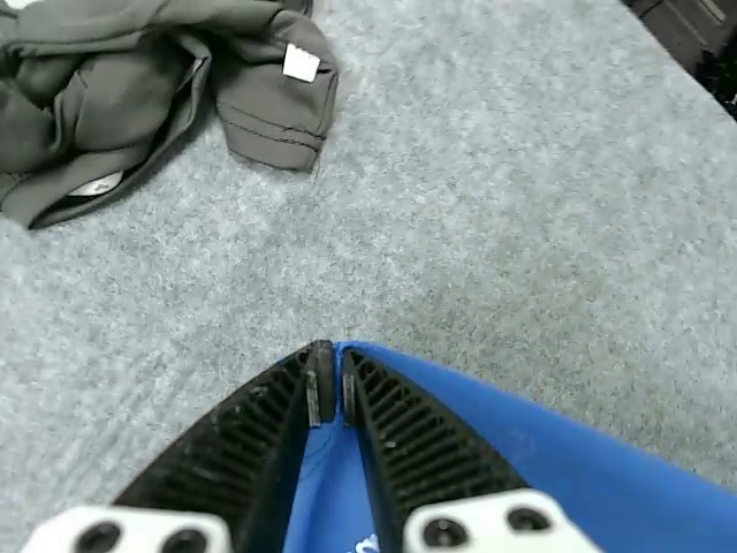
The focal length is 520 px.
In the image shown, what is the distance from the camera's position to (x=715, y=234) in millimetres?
302

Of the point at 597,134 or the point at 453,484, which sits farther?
the point at 597,134

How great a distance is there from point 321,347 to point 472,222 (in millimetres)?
170

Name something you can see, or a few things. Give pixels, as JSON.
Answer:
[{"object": "crumpled grey shirt", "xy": [149, 69]}]

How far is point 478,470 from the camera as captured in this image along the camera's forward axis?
0.087 metres

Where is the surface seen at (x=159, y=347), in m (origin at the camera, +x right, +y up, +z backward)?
(-0.092, -0.037, -0.247)

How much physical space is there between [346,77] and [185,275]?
12.8 centimetres

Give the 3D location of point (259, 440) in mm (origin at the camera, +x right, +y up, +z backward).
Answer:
(-18, -32, -97)

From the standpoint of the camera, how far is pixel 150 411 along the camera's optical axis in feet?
0.805

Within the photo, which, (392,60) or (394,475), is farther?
(392,60)

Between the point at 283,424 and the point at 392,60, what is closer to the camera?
the point at 283,424

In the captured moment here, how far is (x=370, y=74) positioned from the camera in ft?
0.885

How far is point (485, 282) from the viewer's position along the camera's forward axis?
0.908 feet

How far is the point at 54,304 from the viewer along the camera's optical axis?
0.240 metres

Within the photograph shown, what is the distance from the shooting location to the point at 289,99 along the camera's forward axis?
0.840 feet

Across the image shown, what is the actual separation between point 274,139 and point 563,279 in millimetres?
170

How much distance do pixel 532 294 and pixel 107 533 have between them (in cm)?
24.7

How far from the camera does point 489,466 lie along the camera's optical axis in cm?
8.8
